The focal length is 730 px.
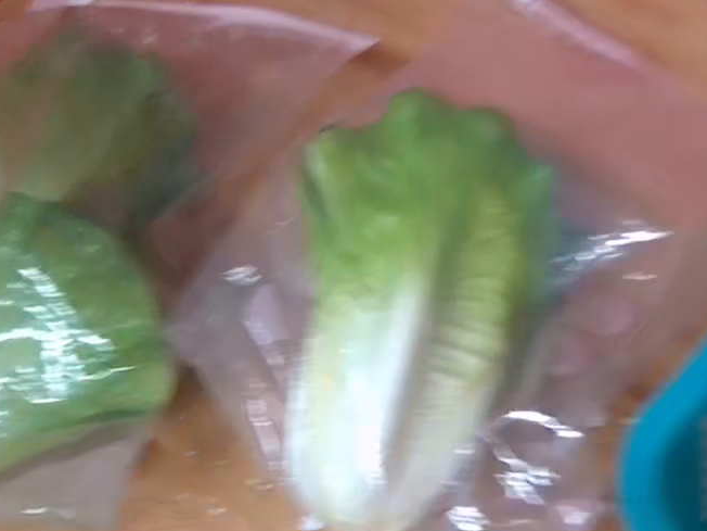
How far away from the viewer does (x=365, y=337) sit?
0.971 feet

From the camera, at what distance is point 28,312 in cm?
33.3

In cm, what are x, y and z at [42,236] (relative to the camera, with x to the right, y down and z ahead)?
(-12.4, -1.0, 34.1)

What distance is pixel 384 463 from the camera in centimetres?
28.6

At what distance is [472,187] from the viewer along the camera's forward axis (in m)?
0.315

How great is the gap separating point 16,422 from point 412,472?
0.165 m

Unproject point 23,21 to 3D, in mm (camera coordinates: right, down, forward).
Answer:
(-237, -171, 626)

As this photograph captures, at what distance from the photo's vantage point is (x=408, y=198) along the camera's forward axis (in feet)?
1.028

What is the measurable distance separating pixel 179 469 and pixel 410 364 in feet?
0.505

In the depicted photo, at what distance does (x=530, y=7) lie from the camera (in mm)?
517

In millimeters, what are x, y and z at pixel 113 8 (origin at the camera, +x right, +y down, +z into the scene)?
(-170, -180, 611)

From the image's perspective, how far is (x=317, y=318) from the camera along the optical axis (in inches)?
12.36

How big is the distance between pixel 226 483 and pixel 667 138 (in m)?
0.312

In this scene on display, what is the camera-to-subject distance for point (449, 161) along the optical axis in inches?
12.65

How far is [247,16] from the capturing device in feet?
1.874
